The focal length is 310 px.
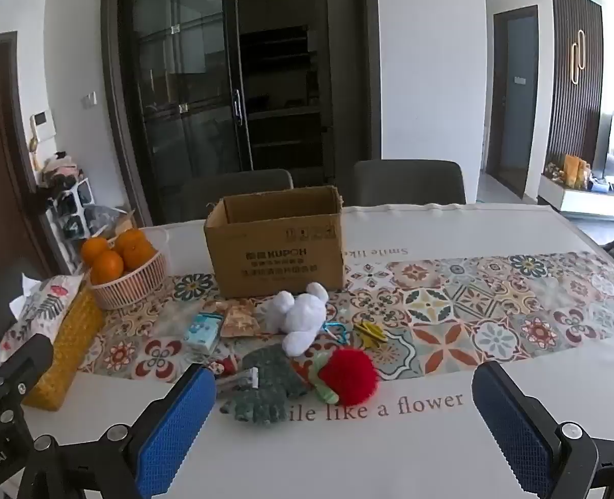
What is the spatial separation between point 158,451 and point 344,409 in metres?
0.34

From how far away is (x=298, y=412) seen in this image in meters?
0.36

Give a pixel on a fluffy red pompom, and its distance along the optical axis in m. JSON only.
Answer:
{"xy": [349, 376], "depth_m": 0.353}

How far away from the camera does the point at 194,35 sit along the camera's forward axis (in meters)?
1.40

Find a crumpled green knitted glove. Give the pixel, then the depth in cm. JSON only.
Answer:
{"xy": [262, 390], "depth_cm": 36.9}

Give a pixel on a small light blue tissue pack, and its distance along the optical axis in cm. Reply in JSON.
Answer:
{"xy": [201, 333], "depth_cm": 47.0}

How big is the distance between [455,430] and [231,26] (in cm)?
190.0

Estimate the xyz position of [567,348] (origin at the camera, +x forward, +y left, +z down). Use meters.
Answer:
(0.364, -0.426, 0.156)

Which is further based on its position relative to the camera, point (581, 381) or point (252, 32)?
point (252, 32)

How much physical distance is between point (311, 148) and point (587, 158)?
3.01m

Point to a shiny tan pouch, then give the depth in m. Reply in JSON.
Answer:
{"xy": [239, 318], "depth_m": 0.494}

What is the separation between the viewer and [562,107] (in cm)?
190.7

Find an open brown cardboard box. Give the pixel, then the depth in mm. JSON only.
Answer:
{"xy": [274, 250], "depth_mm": 527}

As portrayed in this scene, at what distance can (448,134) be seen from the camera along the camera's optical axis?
1.52 meters

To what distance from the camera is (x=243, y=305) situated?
1.862 ft

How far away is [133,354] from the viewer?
0.48m

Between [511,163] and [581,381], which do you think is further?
[511,163]

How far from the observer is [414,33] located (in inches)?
49.55

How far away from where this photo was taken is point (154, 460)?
6.3 centimetres

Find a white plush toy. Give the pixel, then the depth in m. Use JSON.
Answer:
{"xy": [299, 318], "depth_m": 0.452}

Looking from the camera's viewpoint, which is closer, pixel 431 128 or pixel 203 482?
pixel 203 482

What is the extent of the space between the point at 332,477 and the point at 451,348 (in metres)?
0.26

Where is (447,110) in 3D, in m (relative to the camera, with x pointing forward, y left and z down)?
(1.453, -0.730, -0.771)
